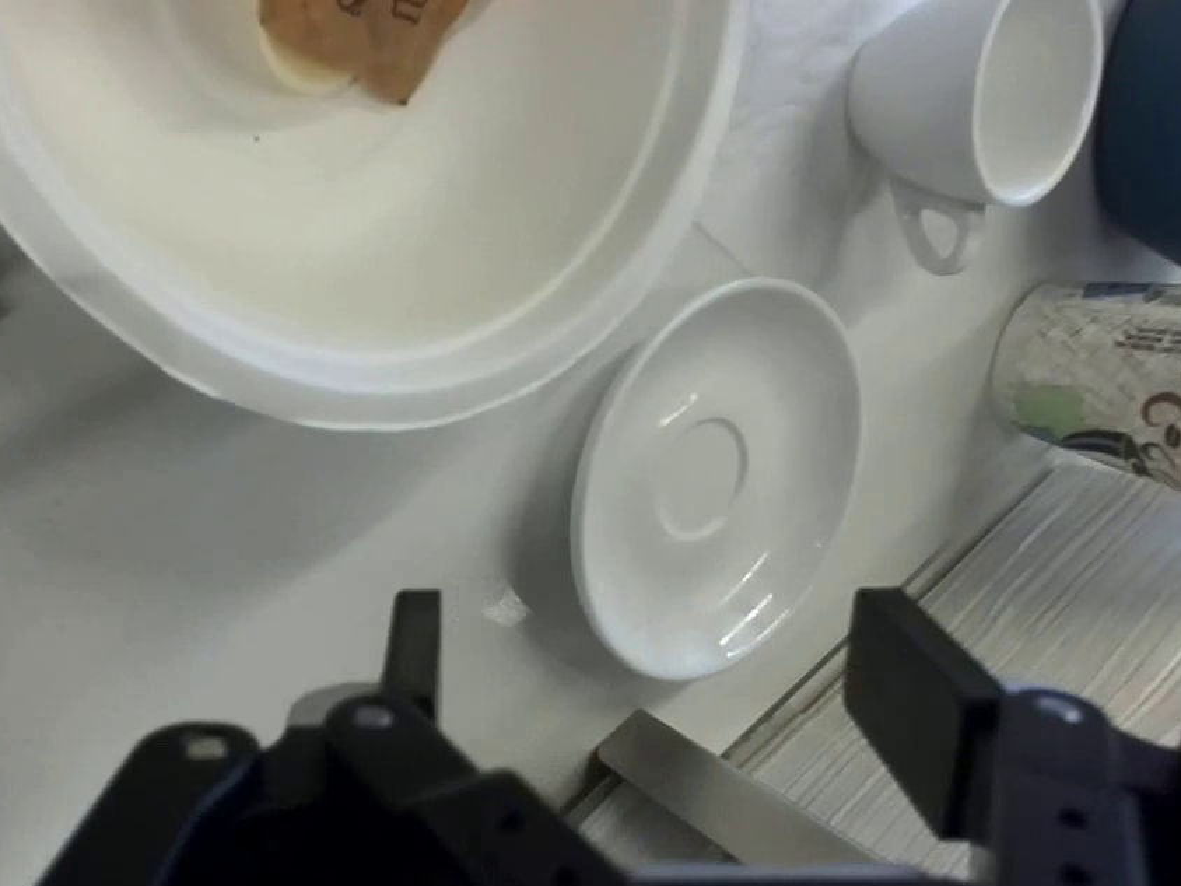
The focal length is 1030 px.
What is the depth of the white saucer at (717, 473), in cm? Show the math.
Physical size ≈ 11.6 cm
Opposite edges: (628, 663), (805, 289)
Size in the image = √((805 - 628)² + (663 - 289)²) = 414 px
Distance from the camera = focal length · physical size / size in the image = 1030 · 11.6 / 414 = 28.9 cm
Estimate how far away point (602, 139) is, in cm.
20.4
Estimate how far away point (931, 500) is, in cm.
39.6
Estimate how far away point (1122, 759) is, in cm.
11.5
